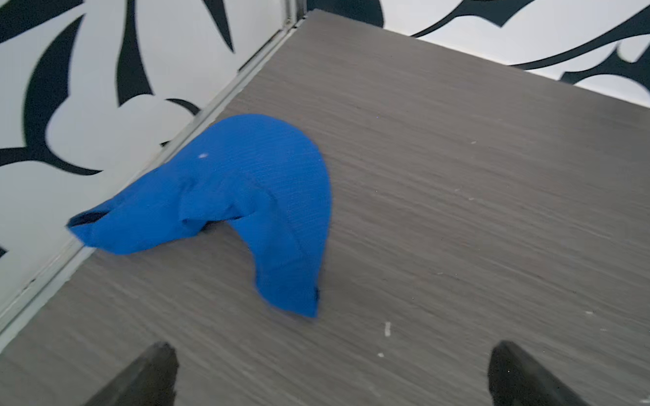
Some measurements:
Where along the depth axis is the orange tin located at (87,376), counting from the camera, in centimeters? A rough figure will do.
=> No orange tin visible
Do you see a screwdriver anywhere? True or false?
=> False
Locate the blue cloth cap with one point.
=> (235,200)
